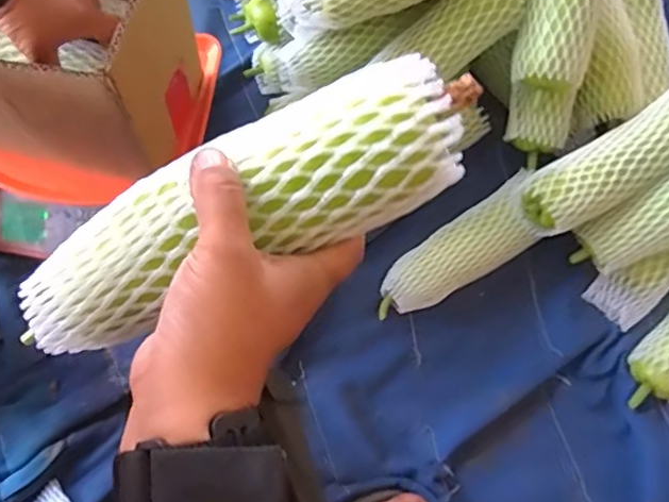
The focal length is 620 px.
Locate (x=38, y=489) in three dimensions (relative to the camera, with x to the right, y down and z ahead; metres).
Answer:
(-0.324, 0.259, 0.665)

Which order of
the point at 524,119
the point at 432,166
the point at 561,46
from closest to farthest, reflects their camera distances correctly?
the point at 432,166, the point at 561,46, the point at 524,119

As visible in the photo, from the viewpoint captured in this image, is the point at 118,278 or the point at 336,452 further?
the point at 336,452

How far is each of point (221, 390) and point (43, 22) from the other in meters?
0.336

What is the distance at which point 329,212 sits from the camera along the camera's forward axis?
27.7 cm

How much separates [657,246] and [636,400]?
171mm

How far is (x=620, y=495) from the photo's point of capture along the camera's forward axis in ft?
2.443

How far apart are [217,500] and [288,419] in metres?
0.074

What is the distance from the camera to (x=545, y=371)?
29.87 inches

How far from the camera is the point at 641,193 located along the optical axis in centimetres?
72.7

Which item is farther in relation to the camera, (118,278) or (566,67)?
(566,67)

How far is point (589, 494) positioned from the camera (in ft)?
2.443

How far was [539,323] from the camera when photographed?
772mm

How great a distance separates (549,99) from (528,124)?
0.117 feet

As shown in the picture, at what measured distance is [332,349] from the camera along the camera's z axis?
2.463ft

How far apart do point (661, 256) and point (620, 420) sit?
0.614 feet

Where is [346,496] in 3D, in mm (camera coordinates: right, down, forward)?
(7, 257, 694)

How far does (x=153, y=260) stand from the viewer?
0.276 metres

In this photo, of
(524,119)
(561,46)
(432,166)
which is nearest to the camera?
(432,166)

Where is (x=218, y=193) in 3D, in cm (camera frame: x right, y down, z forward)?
(-4.8, -2.4, 24.8)

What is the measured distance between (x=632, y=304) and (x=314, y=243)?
23.10 inches

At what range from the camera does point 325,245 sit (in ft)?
0.972

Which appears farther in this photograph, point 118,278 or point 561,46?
point 561,46
